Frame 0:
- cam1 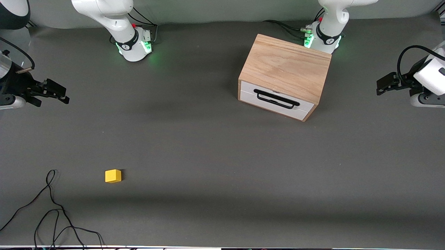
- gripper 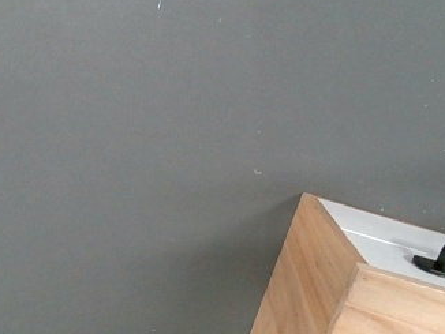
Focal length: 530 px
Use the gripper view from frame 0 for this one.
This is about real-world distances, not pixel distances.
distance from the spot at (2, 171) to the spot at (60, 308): 18.0 centimeters
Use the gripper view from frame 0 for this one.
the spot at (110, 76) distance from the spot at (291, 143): 20.9 centimeters
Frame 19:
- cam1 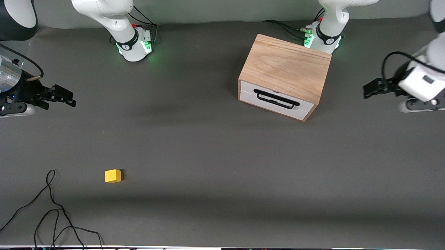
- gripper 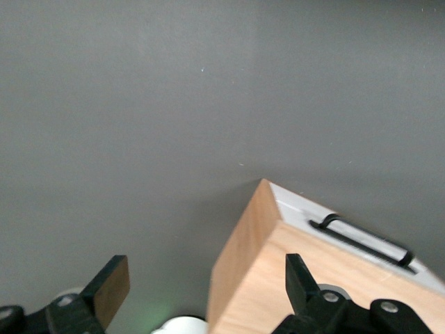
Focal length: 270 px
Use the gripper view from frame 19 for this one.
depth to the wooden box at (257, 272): 40.2 centimeters
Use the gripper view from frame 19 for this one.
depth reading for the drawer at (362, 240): 44.4 centimeters
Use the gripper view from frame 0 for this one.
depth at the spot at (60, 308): 61.9 centimeters
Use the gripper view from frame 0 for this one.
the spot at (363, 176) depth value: 59.9 centimeters
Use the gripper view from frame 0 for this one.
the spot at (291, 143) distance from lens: 58.7 centimeters
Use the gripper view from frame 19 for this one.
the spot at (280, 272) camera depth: 40.1 centimeters
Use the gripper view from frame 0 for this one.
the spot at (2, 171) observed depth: 57.8 centimeters
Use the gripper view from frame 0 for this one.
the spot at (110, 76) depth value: 56.2 centimeters
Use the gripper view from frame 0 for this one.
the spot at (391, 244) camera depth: 48.9 centimeters
